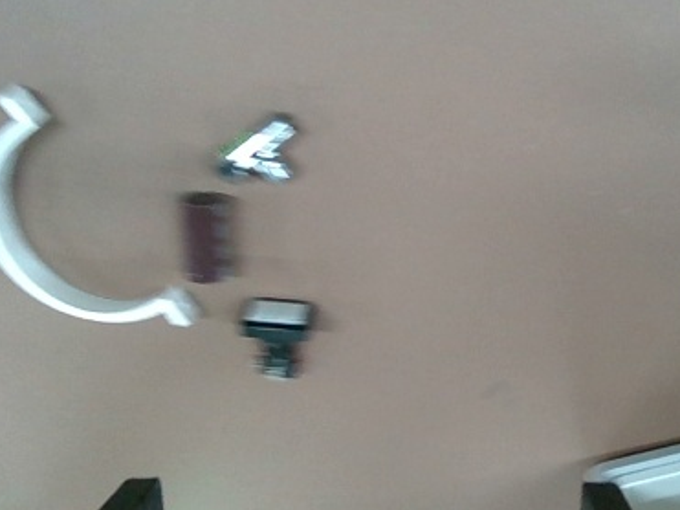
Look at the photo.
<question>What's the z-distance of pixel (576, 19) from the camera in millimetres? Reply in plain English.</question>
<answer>It's roughly 448 mm from the lens.</answer>
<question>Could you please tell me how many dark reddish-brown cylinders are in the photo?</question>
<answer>Just one</answer>
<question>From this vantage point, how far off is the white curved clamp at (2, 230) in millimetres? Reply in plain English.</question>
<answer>That's 540 mm.</answer>
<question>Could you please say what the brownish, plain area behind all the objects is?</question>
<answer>It is a flat surface that the objects are resting on.</answer>
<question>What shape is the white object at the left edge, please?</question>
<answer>It is curved like an arc, with wider ends.</answer>
